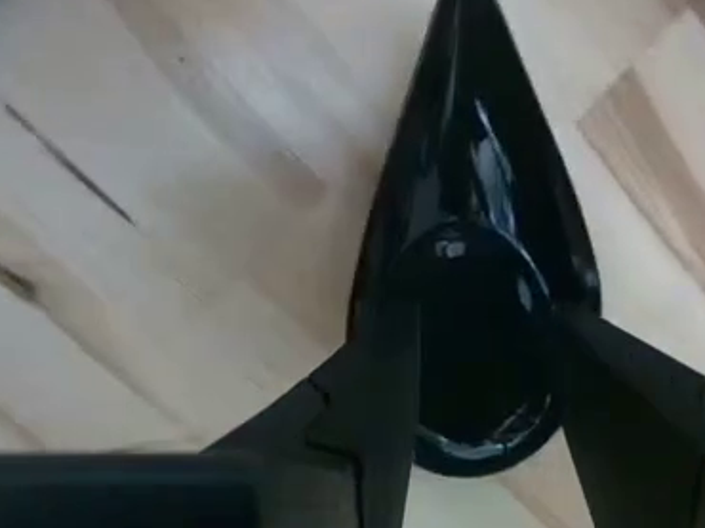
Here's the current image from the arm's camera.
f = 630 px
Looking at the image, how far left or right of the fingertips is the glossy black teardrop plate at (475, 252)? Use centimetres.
0.3 centimetres to the left
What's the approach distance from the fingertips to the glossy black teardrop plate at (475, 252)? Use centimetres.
0.6 centimetres
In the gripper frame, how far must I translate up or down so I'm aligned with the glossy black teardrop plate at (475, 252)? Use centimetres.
1.1 centimetres up
